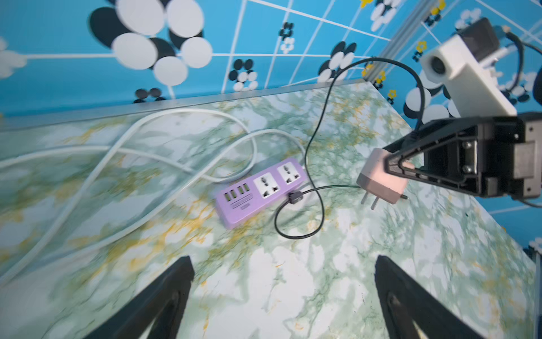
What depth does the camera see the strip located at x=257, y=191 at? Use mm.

Looks like 309 millimeters.

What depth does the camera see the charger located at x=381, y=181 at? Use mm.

Looks like 202 millimeters.

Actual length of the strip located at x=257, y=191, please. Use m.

It's about 0.168 meters long.

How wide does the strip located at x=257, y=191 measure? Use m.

Approximately 0.054 meters.

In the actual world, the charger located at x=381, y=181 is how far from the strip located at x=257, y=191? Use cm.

About 18.1 centimeters apart.

